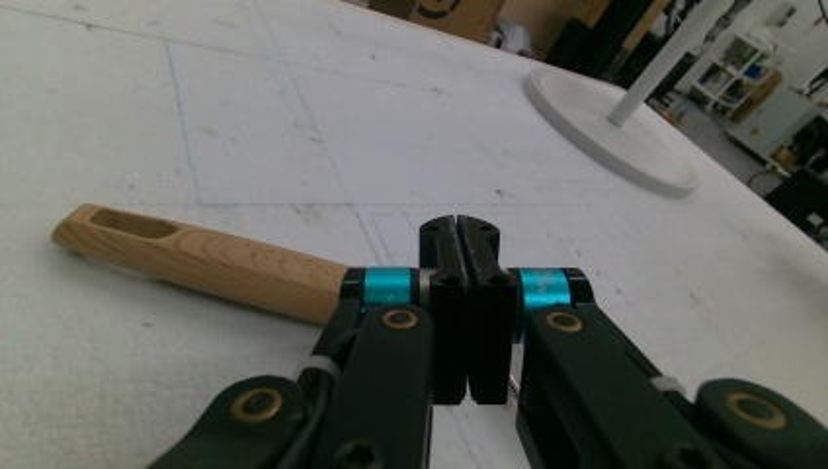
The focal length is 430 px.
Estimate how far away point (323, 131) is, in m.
0.229
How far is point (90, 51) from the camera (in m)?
0.194
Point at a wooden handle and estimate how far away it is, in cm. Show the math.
Position in the image: (250, 272)
Endpoints: (190, 286), (205, 230)
Apparent span = √((205 - 190)² + (286 - 230)²) = 58 px
Physical span ≈ 1.8 cm
Distance from the camera = focal length · physical span / apparent span = 430 · 1.8 / 58 = 13.3 cm
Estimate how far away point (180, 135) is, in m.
0.181
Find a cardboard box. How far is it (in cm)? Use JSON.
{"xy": [446, 20], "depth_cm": 179.4}
